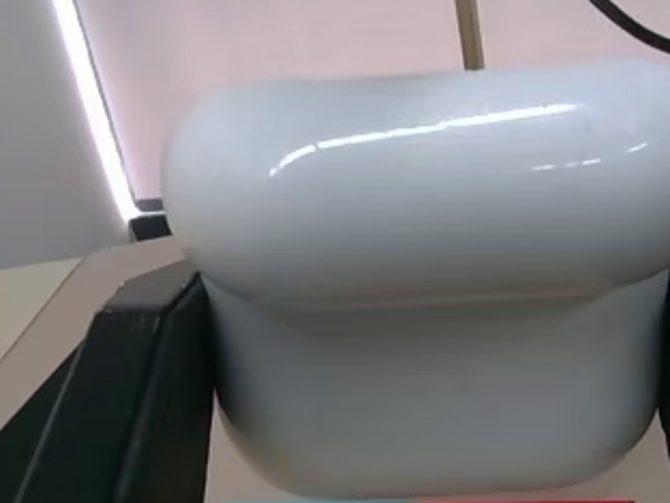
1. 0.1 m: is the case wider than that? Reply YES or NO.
NO
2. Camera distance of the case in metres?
0.079 m
